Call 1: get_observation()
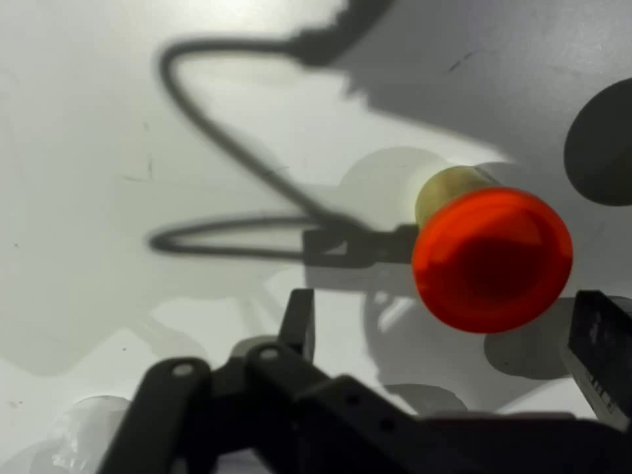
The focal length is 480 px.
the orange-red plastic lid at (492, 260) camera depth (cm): 14.5
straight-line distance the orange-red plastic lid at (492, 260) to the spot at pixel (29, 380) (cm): 23.6
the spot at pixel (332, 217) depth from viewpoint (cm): 20.8
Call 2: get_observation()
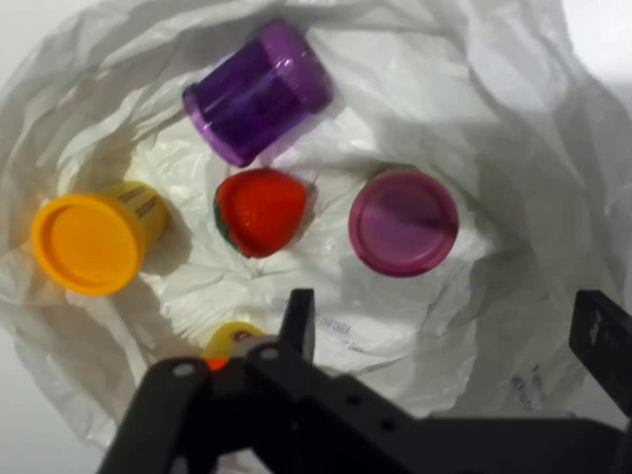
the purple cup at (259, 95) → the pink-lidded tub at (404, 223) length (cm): 8.8
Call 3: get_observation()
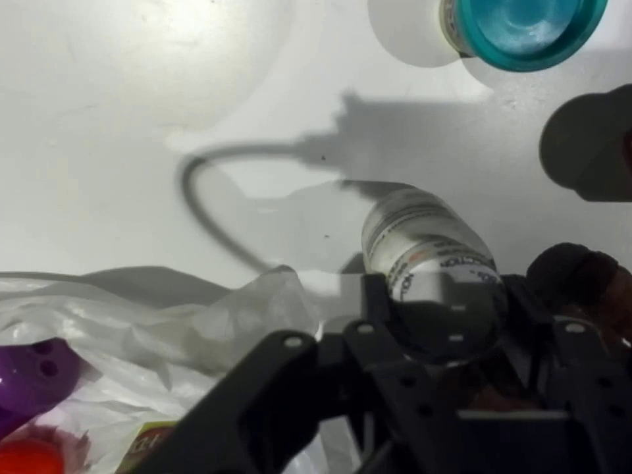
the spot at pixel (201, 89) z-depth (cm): 21.7
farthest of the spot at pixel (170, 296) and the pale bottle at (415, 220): spot at pixel (170, 296)
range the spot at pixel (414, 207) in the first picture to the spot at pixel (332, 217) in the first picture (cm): 3.5
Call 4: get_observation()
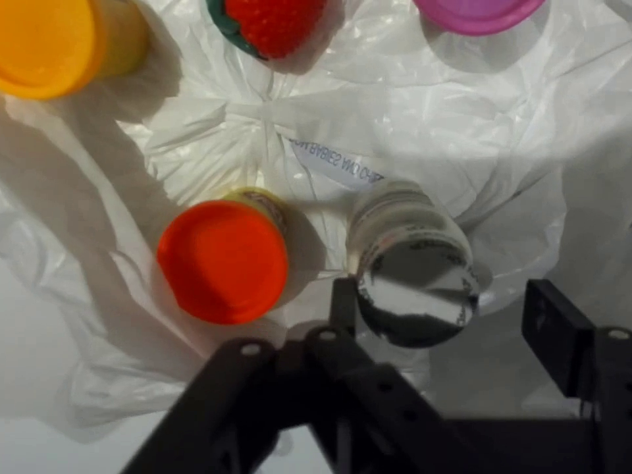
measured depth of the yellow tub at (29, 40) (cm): 17.4
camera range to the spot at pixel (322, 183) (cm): 22.4
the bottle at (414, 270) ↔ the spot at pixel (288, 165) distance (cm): 9.7
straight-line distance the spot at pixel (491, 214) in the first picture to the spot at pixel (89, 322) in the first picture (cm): 19.4
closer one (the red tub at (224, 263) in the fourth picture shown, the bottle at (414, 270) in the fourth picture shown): bottle
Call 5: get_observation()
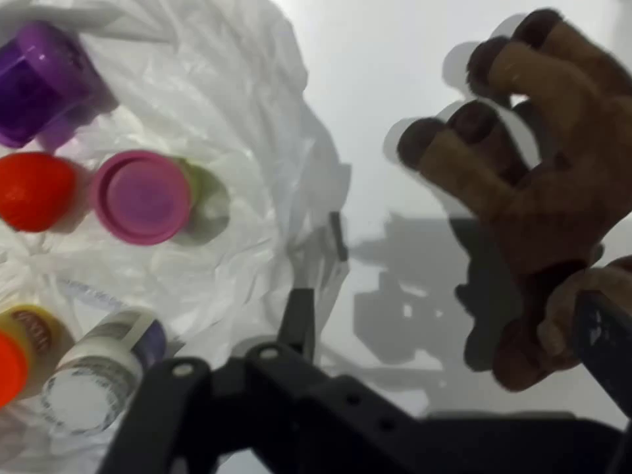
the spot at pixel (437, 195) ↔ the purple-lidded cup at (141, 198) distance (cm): 18.1
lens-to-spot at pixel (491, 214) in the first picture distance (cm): 14.0
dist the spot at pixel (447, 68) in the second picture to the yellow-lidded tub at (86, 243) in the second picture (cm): 19.4
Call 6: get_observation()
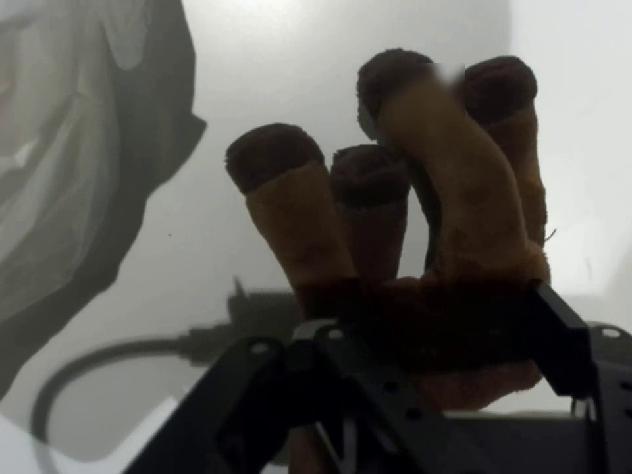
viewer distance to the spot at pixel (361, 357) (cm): 11.2
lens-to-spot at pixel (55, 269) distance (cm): 18.3
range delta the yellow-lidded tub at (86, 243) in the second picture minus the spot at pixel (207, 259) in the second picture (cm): -4.7
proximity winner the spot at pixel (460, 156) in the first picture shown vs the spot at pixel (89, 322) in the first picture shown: spot at pixel (460, 156) in the first picture shown
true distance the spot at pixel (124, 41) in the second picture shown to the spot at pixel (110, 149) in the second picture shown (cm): 7.7
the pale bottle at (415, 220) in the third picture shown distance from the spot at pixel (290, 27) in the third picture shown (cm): 10.1
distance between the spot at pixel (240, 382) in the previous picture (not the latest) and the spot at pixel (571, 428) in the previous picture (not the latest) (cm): 7.1
